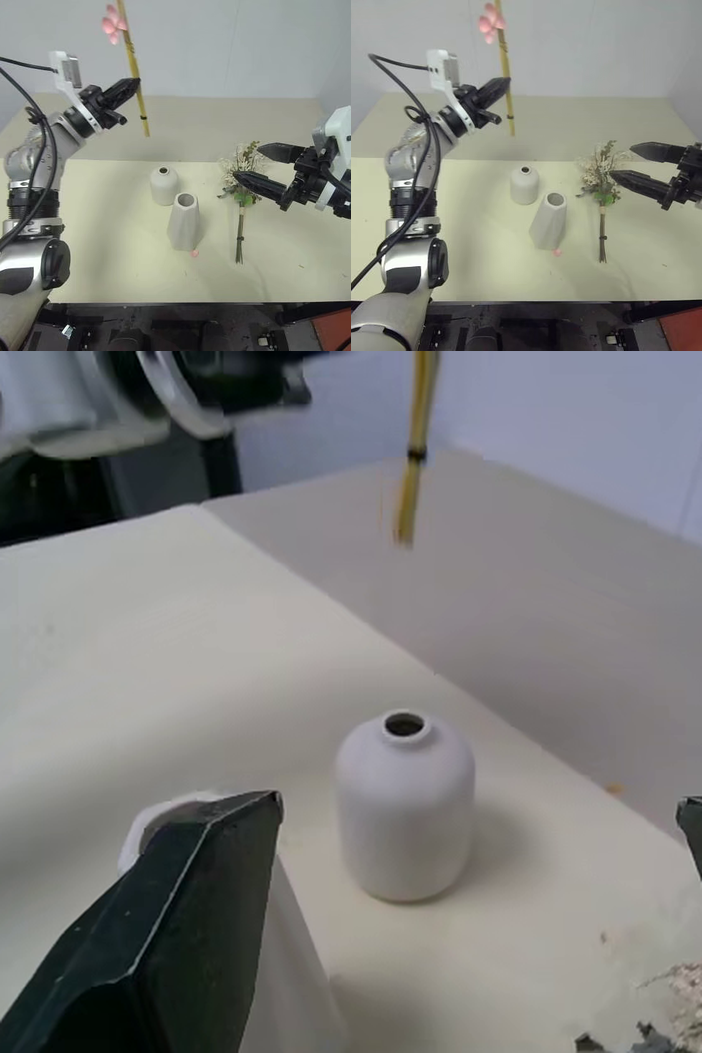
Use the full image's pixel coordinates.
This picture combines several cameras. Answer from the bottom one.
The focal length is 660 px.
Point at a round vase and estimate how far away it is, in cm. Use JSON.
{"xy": [405, 802], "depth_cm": 30.8}
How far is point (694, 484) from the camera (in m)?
0.731
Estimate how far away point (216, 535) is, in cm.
72.6
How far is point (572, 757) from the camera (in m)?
0.456
